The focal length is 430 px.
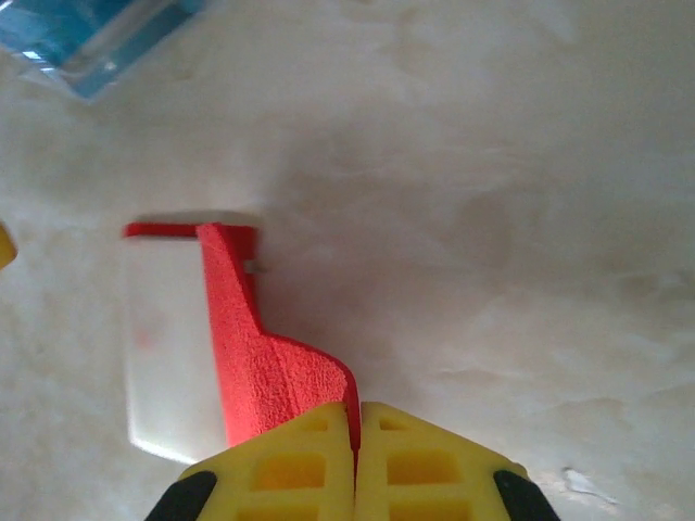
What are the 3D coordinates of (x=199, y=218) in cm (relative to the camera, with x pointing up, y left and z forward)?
(2.1, 6.7, 19.4)

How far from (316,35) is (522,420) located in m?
0.160

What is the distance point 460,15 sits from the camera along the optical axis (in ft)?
0.466

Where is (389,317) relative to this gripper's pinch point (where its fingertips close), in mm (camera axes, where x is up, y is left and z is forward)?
(16, -15, 67)

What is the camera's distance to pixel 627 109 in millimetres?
126

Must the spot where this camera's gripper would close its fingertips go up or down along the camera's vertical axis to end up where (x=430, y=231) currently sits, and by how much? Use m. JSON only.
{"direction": "up", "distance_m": 0.047}

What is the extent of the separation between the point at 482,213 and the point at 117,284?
18.2cm

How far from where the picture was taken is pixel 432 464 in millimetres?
70

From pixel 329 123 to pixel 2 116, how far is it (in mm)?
212

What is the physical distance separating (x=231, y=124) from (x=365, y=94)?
0.061m

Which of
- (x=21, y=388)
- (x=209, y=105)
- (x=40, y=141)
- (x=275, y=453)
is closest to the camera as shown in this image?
(x=275, y=453)

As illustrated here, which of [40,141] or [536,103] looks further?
[40,141]

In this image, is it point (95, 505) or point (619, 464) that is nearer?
point (619, 464)

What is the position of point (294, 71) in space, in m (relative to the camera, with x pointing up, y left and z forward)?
(0.077, 0.021, 0.168)

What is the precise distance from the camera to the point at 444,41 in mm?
145

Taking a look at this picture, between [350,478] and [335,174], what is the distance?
0.123 metres

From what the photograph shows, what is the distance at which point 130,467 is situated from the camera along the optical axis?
8.87 inches

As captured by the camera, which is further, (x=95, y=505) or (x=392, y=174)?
(x=95, y=505)

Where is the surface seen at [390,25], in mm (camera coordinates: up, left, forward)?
(86, -15, 152)

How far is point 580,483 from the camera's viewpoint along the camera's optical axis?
0.139 meters

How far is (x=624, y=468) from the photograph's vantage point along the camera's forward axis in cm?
13.4

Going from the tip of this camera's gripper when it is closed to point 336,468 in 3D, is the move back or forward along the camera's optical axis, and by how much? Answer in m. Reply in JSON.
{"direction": "back", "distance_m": 0.029}

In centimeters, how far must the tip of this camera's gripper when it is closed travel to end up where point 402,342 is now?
6.9

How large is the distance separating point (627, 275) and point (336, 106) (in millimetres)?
115

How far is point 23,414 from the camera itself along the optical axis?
0.261 meters

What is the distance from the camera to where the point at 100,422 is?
0.764ft

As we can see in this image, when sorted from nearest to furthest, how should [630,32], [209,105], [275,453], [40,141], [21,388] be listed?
[275,453], [630,32], [209,105], [40,141], [21,388]
